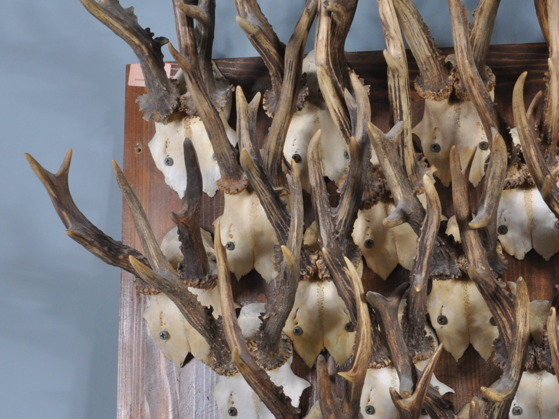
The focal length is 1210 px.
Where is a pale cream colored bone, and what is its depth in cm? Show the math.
Pixel: (310, 128)
Opposite edges: (306, 55), (308, 190)
Size in pixels = √((308 − 306)² + (190 − 55)²) = 135 px
Real size ≈ 12.5 cm
Depth = focal length × real size / size in pixels = 1210 × 12.5 / 135 = 112.0 cm
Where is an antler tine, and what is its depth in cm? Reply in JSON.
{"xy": [257, 374], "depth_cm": 99.1}
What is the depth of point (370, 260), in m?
1.099
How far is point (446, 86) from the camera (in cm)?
110.2
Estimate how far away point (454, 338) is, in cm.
108.0
